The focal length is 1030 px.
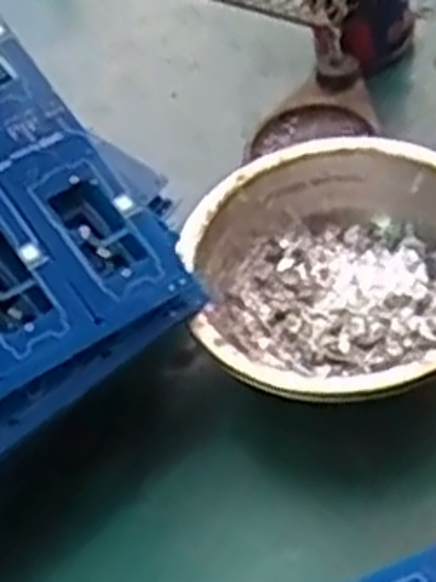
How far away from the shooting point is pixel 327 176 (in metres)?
0.445

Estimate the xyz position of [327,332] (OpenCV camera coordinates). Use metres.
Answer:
(0.044, 0.017, 0.410)

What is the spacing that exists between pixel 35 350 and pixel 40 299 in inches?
0.88

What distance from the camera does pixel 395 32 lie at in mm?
517

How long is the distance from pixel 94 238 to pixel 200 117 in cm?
20.7

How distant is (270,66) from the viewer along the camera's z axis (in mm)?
558

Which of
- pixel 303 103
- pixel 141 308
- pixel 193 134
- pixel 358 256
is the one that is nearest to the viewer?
pixel 141 308

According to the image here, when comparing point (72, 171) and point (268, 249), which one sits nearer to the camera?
point (72, 171)

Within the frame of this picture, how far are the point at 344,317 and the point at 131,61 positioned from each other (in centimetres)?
24.0

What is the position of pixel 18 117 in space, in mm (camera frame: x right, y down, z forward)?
(-76, -66, 397)

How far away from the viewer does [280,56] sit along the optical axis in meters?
0.553

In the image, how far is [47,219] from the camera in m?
0.382

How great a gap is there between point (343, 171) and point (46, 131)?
0.421 feet

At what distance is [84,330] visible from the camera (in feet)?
1.205

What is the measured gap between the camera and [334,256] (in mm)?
433

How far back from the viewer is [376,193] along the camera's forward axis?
17.43 inches

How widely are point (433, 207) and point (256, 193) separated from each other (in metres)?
0.075

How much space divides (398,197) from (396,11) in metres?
0.122

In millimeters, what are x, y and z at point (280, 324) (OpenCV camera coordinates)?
(26, 14, 419)

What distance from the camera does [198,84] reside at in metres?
0.572

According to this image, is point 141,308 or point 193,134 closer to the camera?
point 141,308

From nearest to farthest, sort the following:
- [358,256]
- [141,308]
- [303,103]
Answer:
[141,308], [358,256], [303,103]
